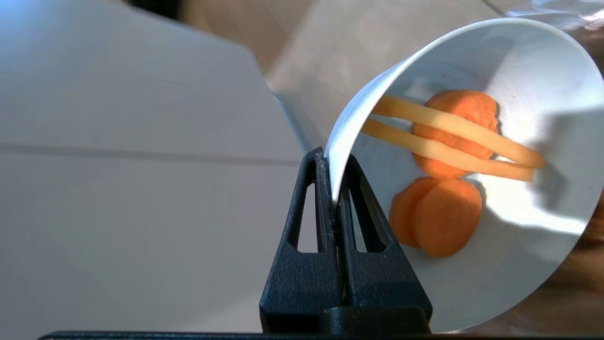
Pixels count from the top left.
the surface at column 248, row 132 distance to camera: 53 cm.
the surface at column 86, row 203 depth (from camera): 30 cm.
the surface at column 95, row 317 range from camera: 25 cm.
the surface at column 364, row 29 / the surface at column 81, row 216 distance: 59 cm.
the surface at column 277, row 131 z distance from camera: 59 cm.
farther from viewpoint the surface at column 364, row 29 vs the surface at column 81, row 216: The surface at column 364, row 29.
